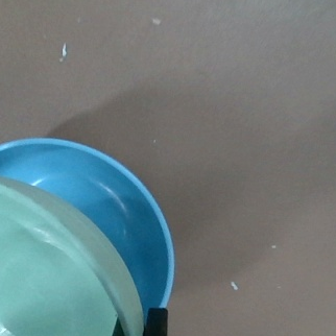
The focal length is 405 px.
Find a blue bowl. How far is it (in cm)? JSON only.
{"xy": [99, 207], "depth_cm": 23.8}
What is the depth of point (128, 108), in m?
0.245
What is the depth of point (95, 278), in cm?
19.6
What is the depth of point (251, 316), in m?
0.268
